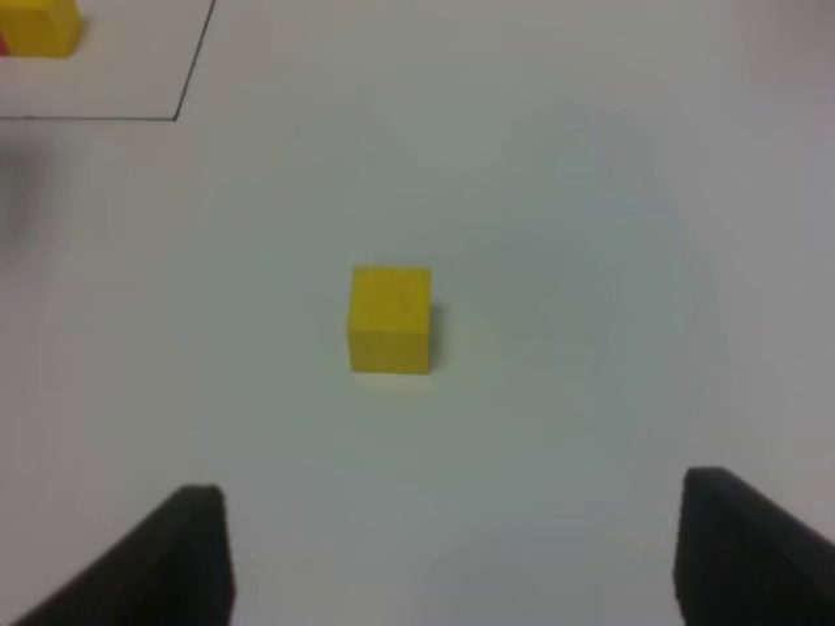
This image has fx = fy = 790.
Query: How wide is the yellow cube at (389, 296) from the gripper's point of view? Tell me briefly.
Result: Maybe 3.9 cm.
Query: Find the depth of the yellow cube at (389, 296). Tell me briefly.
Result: Depth: 39.0 cm.
